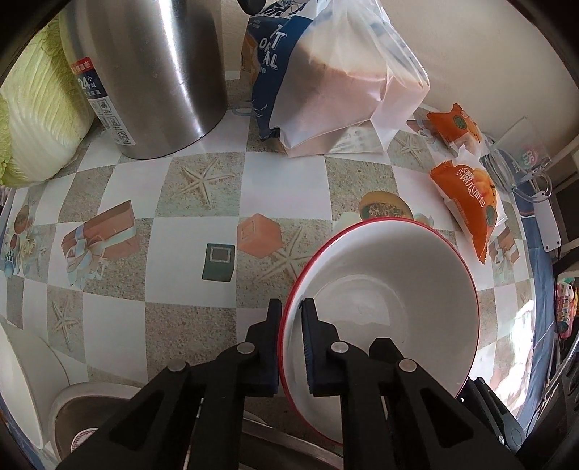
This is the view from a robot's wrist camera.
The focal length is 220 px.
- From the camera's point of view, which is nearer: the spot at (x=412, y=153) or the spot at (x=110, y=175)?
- The nearer one is the spot at (x=110, y=175).
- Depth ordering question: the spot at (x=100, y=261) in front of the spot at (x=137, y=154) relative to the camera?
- yep
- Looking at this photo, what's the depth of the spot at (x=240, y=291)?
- Close to 137 mm.
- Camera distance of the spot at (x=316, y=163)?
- Close to 170 mm.
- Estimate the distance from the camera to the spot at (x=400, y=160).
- 186 mm.
